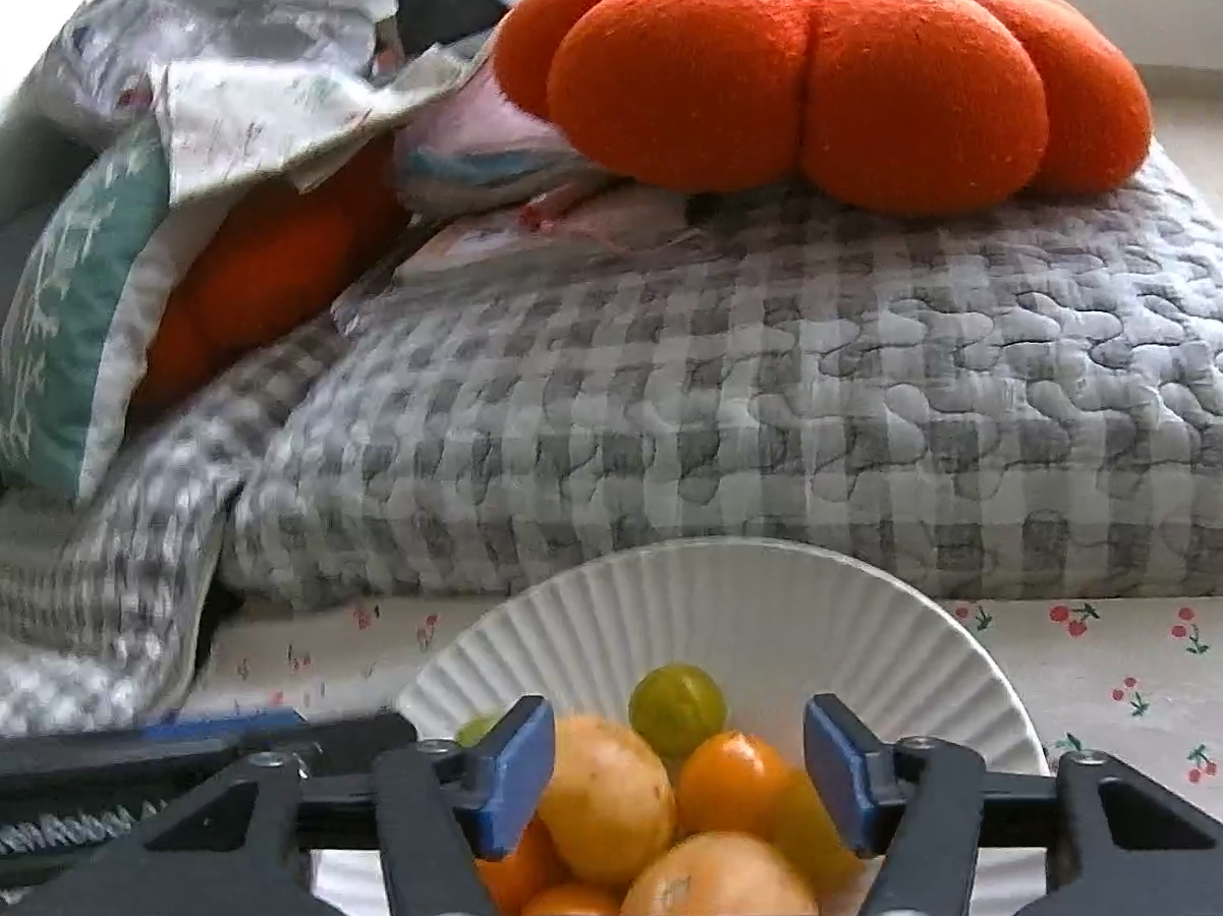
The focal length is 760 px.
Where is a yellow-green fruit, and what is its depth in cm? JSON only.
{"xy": [675, 705], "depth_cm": 21.3}
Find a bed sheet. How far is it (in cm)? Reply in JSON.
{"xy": [1140, 678], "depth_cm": 20.9}
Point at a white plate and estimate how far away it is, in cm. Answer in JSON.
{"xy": [783, 623], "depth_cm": 23.2}
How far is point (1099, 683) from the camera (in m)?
0.213
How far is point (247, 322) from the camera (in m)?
0.474
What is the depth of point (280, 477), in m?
0.346
